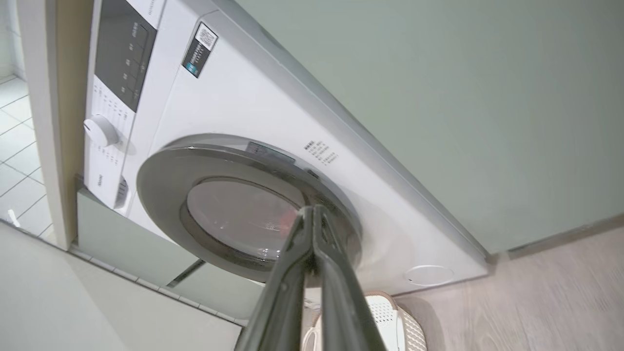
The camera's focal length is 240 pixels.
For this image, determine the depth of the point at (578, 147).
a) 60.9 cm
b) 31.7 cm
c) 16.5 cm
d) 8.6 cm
b)
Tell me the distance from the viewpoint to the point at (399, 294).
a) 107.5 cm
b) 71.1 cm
b)
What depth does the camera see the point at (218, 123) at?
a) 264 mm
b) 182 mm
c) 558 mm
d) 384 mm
d)
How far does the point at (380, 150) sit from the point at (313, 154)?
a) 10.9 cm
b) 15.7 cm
a)
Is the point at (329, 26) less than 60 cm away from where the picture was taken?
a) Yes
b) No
a)
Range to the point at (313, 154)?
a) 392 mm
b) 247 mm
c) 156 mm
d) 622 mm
a)
